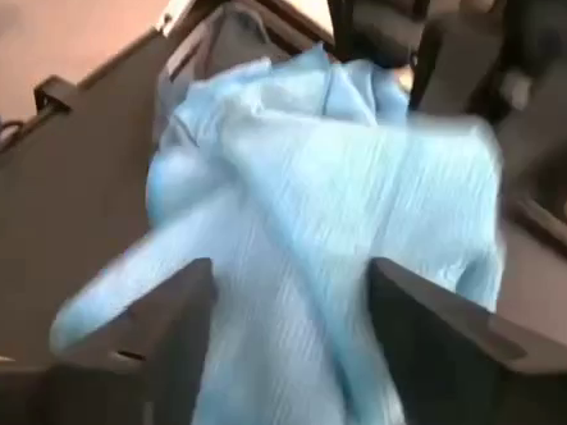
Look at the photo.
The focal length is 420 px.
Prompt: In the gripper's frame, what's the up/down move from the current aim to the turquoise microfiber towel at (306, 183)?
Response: up 1.8 centimetres

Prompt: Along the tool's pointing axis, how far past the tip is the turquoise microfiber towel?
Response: 2.3 centimetres

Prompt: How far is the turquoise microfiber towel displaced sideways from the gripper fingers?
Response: right 0.5 centimetres

